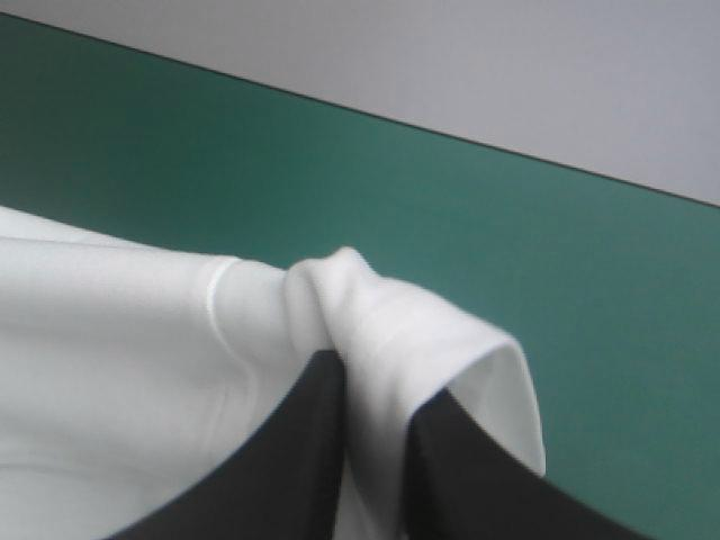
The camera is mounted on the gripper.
Q: What's the length of the vector from the point at <341, 221> to the point at <38, 54>? Use centimeters. Tell me briefly.
A: Measured in 3D, the distance from the point at <341, 221> to the point at <38, 54> is 21.9 centimetres.
Q: What's the length of the vector from the point at <433, 105> to the point at <551, 128>? Use centimeters. Tell me briefly.
A: Measured in 3D, the distance from the point at <433, 105> to the point at <551, 128> is 7.5 centimetres.
Q: What's the length of the vector from the point at <309, 397> to the point at <173, 223>? Use centimeters. Tell me briefly.
A: Measured in 3D, the distance from the point at <309, 397> to the point at <173, 223> is 22.0 centimetres.
